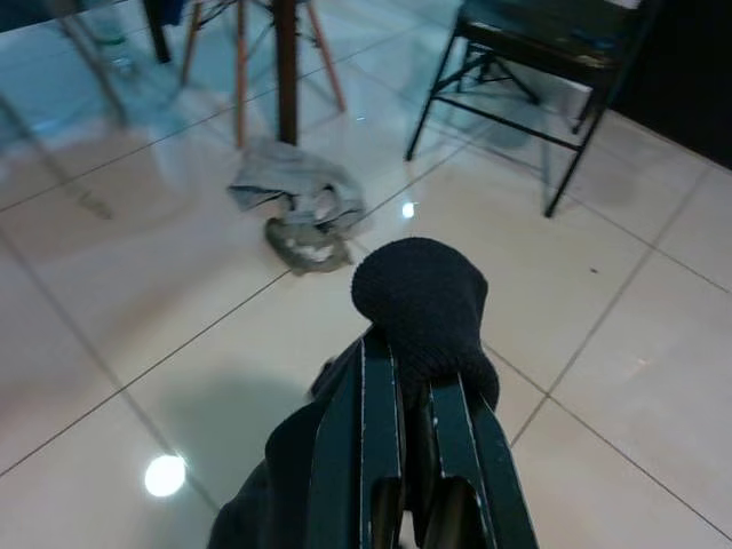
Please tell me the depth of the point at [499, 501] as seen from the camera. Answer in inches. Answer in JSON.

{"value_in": 2.6}

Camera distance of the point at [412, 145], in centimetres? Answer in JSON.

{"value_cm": 129.3}

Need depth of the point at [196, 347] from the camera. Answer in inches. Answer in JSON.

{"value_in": 35.4}

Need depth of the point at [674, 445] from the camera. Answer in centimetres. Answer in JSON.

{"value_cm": 90.6}

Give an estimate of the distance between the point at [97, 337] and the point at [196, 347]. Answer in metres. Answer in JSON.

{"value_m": 0.190}

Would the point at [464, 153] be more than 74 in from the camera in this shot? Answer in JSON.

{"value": false}

